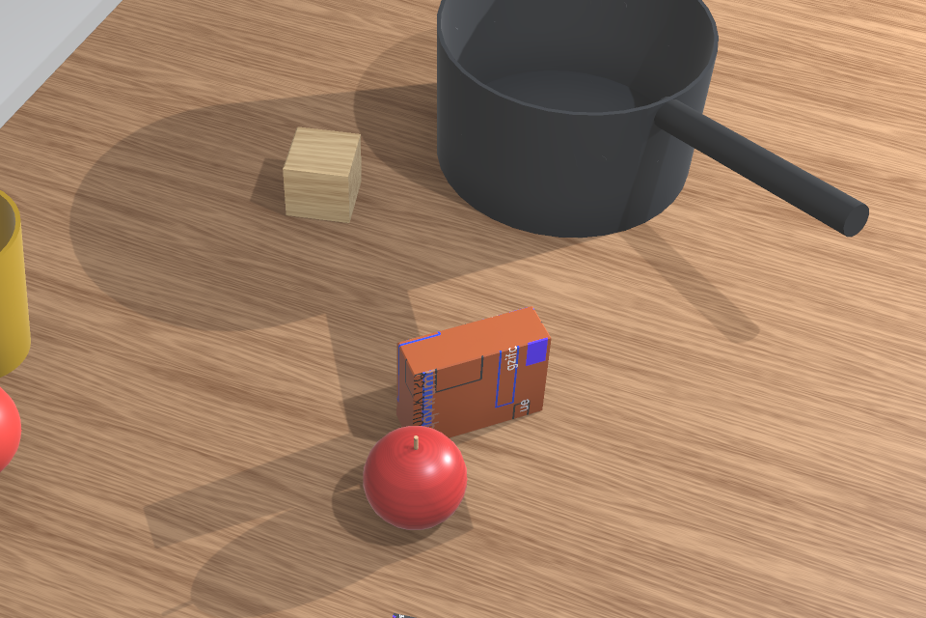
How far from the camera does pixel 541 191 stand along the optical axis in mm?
995

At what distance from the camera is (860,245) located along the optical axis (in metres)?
1.031

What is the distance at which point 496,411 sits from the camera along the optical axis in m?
0.895

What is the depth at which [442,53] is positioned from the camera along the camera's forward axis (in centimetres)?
99.0

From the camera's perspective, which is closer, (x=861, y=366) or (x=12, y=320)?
(x=12, y=320)

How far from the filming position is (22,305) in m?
0.895

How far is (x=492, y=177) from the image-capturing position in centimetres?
100.6

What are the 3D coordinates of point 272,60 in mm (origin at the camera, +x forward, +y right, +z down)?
(1154, -155, -202)

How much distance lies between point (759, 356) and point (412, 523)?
0.279 metres

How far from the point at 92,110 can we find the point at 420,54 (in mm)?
266

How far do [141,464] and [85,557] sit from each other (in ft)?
0.233

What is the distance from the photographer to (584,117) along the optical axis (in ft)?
3.087

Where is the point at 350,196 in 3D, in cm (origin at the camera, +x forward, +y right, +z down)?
(101.5, -8.0, -8.0)

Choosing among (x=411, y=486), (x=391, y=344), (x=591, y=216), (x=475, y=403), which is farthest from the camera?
(x=591, y=216)

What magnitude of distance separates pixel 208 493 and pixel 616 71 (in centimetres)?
49.5

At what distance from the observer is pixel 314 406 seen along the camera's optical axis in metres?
0.910

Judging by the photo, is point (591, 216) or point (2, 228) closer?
point (2, 228)
